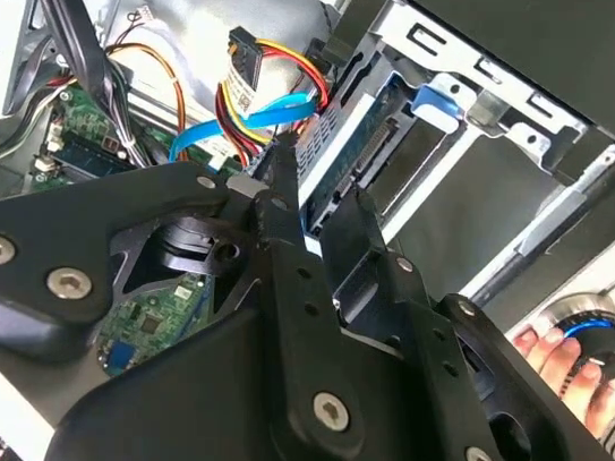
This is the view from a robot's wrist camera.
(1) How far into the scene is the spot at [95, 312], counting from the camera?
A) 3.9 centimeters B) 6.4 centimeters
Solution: B
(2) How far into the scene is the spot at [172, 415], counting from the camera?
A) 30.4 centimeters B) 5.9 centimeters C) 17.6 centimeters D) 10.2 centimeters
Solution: B
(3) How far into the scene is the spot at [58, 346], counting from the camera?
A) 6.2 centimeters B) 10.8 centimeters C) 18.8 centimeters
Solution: A
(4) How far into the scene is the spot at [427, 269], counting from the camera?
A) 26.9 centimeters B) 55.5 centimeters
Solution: A
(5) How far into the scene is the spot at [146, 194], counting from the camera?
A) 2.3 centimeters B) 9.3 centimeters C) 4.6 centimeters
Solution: B
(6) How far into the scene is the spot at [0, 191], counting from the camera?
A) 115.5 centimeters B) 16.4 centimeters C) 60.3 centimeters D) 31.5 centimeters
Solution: D
